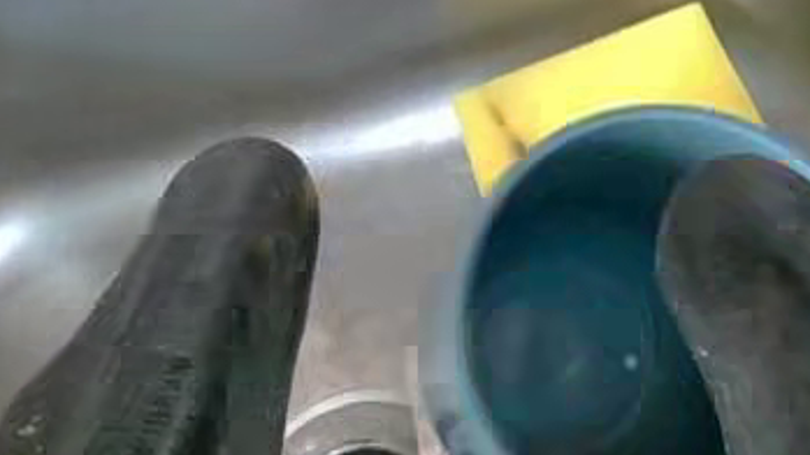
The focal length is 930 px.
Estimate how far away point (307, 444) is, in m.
0.311
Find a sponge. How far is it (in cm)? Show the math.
Pixel: (667, 59)
Endpoints: (462, 133), (729, 61)
Span in the image = sqrt((729 - 462)^2 + (133 - 61)^2) = 277 px
Physical span ≈ 9.3 cm
Distance from the camera = focal length * physical span / span in the image = 930 * 9.3 / 277 = 31.2 cm
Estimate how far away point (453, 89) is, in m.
0.344
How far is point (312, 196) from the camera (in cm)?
9.9
